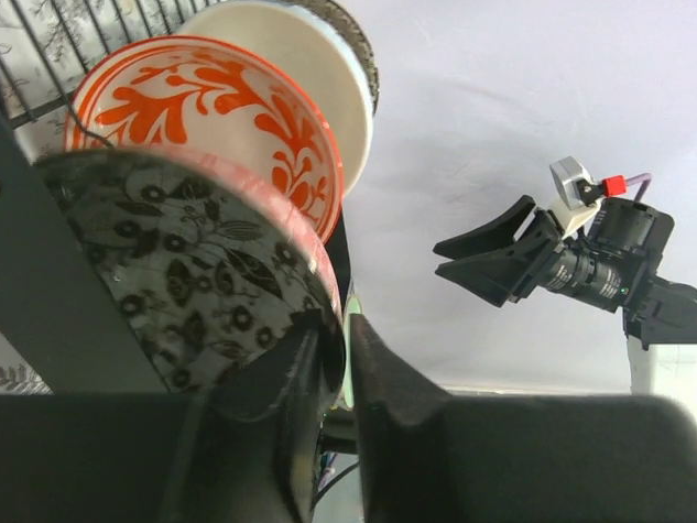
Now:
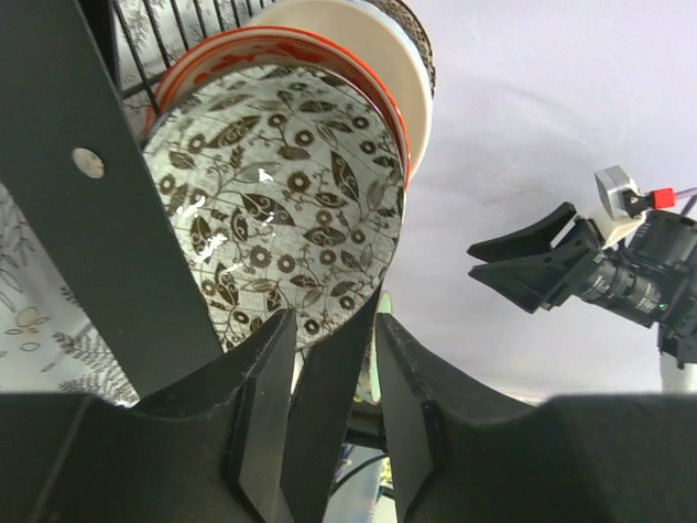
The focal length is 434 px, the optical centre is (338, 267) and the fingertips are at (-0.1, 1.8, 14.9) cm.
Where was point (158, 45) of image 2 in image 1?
[78, 59]
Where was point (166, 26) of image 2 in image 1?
[90, 39]
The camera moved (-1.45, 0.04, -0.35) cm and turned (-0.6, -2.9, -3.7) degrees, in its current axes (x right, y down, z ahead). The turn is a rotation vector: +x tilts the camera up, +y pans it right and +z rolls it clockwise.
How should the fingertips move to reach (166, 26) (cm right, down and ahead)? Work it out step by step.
Same point in image 1: (90, 39)
Lens distortion: small
Without the rotation = (90, 39) rotated by (0.6, 2.9, 3.7) degrees = (132, 25)
Parallax in x = 132 - 166 = -34 px
Pixels from centre = 132 - 338 = -206 px
Depth = (focal length * move right - pixels from centre * move ahead) / parallax = (434 * (-1.45) - (-206) * (-0.35)) / (-34) = (-629.3 - 72.1) / (-34) = -701.4 / (-34) = 20.6 cm
Right of the camera: about -8.3 cm
Down from the camera: about -11.6 cm
Offset = (right, down, depth) - fingertips = (-8.3, -11.6, 20.6) - (-0.1, 1.8, 14.9) = (-8.2, -13.4, 5.7) cm
Between the fingers? no
